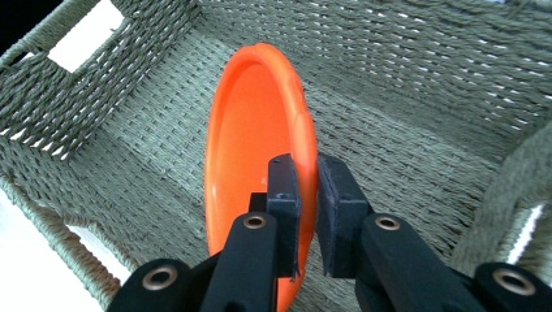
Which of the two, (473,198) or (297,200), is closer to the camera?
(297,200)

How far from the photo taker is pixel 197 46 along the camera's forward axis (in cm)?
35.4

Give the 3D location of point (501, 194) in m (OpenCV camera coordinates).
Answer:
(0.155, 0.026, 0.192)

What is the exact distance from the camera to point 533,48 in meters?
0.175

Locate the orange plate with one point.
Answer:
[251,142]

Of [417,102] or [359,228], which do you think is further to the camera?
[417,102]

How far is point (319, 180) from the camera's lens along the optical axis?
0.092m

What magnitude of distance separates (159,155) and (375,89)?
235 mm

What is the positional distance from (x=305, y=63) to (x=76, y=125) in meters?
0.261

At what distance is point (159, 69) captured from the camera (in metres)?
0.352

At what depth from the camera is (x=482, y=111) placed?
23.3 cm

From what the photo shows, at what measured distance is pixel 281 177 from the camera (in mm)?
88

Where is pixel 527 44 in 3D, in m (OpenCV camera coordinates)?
(0.157, -0.069, 0.175)

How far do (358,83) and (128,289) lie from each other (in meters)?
0.277

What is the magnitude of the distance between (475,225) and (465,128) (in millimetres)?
89

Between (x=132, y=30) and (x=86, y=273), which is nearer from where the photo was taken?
(x=86, y=273)

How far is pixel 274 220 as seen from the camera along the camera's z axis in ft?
0.233

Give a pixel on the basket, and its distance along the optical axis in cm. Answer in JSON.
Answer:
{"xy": [402, 98], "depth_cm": 27.0}

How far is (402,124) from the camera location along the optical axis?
260mm
